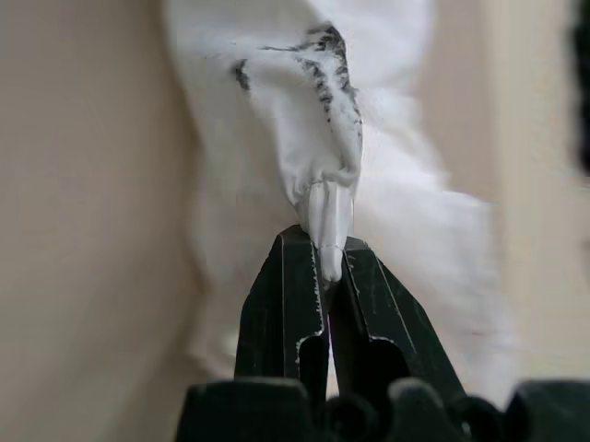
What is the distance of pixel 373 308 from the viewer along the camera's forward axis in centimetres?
6.5

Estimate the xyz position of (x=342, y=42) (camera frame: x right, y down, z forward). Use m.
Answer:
(0.012, -0.040, 0.082)

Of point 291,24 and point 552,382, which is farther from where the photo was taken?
point 291,24

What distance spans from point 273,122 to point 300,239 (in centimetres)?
2.8

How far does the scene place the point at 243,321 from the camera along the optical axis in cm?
6.3

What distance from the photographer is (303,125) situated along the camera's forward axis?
0.082 metres

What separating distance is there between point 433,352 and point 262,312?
0.096 ft

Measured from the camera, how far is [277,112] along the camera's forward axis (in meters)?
0.084

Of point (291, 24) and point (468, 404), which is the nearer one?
point (468, 404)

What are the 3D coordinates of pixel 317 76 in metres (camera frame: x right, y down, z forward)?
(0.006, -0.031, 0.078)

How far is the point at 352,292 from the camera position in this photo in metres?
0.067

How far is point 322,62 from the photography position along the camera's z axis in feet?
0.259

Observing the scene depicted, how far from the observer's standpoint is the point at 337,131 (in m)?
0.078

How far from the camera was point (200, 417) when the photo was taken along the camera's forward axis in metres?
0.046

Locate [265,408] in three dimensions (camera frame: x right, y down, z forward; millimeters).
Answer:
(-3, 24, 47)

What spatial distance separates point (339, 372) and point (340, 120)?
2.02 inches

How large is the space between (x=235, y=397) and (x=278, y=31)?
81 millimetres

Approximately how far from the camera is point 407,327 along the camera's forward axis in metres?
0.063

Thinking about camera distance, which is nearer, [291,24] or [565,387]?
[565,387]
